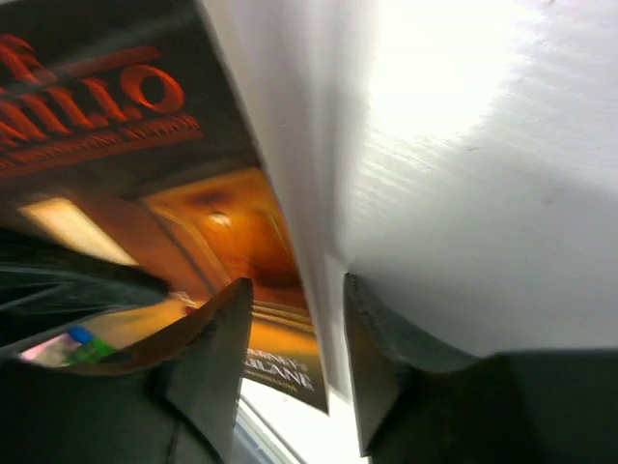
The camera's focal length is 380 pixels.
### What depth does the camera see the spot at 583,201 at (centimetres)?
8.0 centimetres

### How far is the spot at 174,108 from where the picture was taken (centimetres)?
11.4 centimetres

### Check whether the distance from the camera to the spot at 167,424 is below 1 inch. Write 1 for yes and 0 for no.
0

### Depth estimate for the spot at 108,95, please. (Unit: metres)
0.113 metres

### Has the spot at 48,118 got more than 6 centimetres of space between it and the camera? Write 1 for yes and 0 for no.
1

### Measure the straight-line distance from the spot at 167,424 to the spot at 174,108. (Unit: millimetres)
88 millimetres

